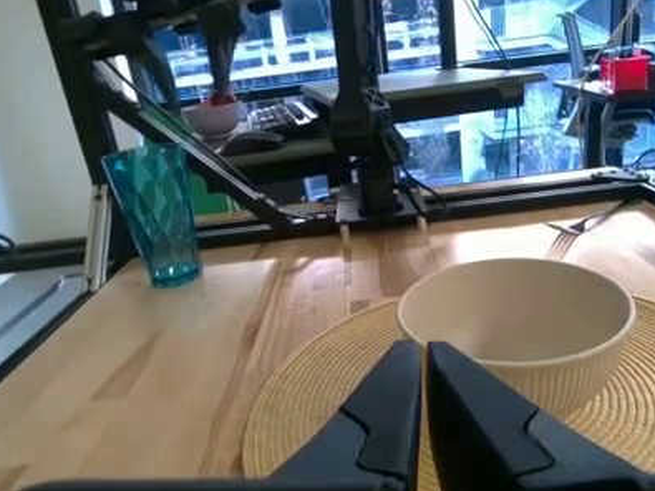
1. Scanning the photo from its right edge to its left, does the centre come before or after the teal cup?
before
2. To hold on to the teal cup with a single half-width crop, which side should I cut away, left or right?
right
